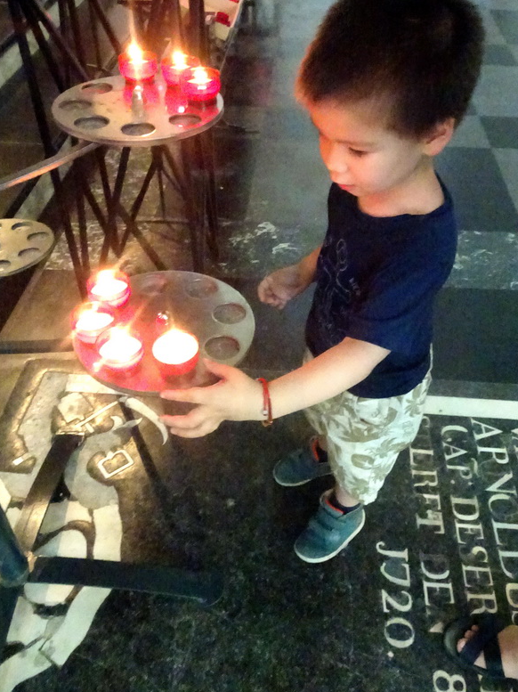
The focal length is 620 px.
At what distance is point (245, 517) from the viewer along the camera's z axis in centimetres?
145

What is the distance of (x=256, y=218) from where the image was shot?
2.41 m

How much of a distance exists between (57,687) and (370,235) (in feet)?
3.32

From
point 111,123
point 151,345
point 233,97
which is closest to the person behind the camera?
point 151,345

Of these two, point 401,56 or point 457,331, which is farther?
point 457,331

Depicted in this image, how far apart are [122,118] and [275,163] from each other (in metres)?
1.60

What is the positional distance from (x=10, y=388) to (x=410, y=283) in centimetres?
127

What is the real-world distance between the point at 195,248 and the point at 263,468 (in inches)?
25.3

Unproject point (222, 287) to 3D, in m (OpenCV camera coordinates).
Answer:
(-0.06, -0.10, 1.08)

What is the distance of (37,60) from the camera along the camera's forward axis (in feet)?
9.23

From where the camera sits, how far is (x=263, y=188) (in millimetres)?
2564

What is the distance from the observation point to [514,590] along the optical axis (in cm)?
132

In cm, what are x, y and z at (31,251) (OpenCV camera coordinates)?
(-42, -17, 112)

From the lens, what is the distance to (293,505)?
1472mm

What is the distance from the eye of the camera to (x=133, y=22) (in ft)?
6.50

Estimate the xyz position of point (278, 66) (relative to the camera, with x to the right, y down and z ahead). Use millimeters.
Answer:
(109, -1593, 3422)

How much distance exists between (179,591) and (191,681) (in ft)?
0.52

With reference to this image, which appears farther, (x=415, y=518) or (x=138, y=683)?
(x=415, y=518)

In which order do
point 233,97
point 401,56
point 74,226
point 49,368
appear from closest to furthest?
point 401,56 < point 49,368 < point 74,226 < point 233,97

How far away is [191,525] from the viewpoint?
1.43 metres

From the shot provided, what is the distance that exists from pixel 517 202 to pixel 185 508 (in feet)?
6.13

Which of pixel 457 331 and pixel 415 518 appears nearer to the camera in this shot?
pixel 415 518

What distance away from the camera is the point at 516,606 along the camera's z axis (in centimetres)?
130
